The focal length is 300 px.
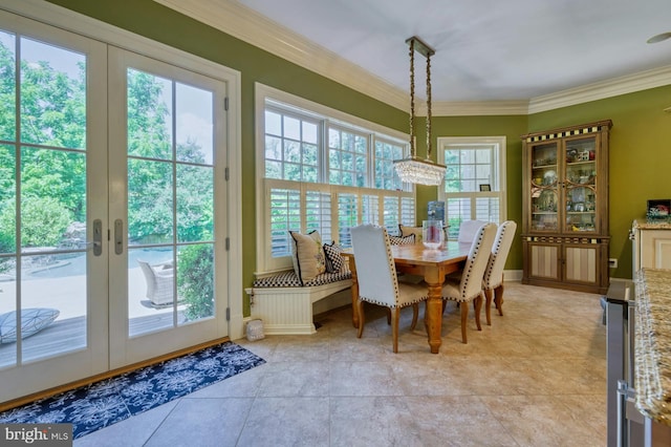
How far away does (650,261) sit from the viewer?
3.15 meters

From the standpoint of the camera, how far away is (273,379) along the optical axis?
1.99 meters

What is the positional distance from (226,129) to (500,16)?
8.74ft

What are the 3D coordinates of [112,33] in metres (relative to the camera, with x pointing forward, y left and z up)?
(2.05, 1.54, 1.31)

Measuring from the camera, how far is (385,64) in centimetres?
357

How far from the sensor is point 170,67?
2.32 metres

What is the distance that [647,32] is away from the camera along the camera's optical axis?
294 centimetres

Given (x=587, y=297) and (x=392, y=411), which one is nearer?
(x=392, y=411)

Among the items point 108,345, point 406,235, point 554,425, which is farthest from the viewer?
point 406,235

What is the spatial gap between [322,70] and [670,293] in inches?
135

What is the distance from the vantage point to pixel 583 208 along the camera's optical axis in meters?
4.18

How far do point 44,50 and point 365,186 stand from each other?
3182 mm

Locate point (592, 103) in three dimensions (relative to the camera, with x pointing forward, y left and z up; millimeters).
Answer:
(4270, -3701, 1726)

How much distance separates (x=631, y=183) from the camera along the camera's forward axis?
398cm

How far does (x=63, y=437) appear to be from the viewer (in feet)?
4.80

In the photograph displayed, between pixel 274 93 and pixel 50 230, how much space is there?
2090 mm

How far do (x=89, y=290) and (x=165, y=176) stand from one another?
0.93 meters

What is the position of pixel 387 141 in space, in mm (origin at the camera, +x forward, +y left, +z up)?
(4418, -772, 1225)

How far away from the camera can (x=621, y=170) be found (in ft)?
13.3

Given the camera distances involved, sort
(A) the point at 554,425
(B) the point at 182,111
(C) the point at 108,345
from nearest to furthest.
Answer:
(A) the point at 554,425, (C) the point at 108,345, (B) the point at 182,111

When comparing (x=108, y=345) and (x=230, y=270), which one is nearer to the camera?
(x=108, y=345)

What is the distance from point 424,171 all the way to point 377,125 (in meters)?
1.42

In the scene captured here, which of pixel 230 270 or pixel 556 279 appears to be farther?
pixel 556 279
